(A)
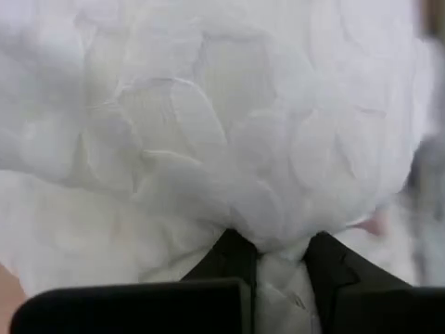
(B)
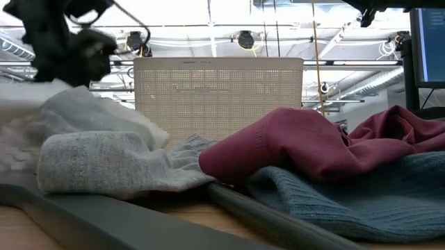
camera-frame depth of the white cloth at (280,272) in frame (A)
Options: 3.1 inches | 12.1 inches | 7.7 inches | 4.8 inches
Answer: 3.1 inches
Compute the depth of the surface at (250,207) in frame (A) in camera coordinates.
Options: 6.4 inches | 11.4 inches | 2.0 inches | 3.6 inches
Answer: 3.6 inches
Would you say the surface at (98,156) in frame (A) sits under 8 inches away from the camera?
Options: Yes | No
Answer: Yes
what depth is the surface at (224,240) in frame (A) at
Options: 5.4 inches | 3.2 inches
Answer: 3.2 inches
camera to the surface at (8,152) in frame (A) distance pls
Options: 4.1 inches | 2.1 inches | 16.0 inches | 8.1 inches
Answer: 4.1 inches
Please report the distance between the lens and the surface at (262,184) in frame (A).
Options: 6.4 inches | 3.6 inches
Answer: 3.6 inches
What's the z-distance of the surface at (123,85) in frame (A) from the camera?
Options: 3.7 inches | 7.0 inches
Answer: 3.7 inches
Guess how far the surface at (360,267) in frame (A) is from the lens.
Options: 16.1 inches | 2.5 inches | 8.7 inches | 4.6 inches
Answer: 2.5 inches
